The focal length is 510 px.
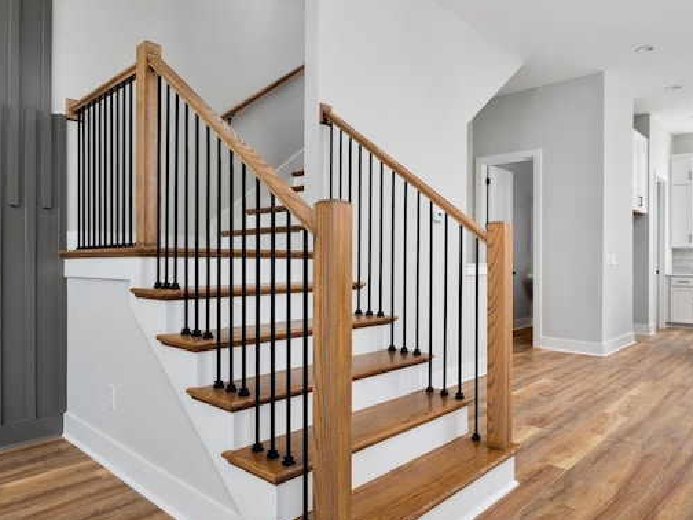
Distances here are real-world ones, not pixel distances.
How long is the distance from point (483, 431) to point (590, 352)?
3277mm

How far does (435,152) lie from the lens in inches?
160

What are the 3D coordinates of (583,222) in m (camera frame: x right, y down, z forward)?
(2.54, -0.40, 5.57)

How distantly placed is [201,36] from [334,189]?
1.71 metres

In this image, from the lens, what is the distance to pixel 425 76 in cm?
397

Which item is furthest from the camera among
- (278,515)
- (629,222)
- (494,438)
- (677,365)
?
(629,222)

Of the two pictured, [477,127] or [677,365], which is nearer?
[677,365]

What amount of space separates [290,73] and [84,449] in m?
3.34

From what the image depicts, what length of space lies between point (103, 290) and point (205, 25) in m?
2.40

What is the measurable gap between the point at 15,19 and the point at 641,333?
7.58 m

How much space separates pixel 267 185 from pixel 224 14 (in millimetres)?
3061

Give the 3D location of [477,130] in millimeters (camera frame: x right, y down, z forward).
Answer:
(1600, -1586, 6332)

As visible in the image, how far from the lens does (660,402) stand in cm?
373

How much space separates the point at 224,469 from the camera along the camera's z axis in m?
1.79

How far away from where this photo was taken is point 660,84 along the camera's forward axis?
6064 mm

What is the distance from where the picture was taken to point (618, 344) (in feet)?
19.0

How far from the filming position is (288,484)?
165 cm

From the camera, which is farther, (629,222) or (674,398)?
(629,222)

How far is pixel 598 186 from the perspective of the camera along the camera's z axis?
5438 mm

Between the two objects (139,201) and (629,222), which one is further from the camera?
(629,222)

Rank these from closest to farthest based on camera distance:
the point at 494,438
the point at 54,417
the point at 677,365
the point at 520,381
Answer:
the point at 494,438, the point at 54,417, the point at 520,381, the point at 677,365

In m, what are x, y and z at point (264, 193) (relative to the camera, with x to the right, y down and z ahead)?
(-0.70, -0.57, 4.38)

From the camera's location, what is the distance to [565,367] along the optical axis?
4.82 m
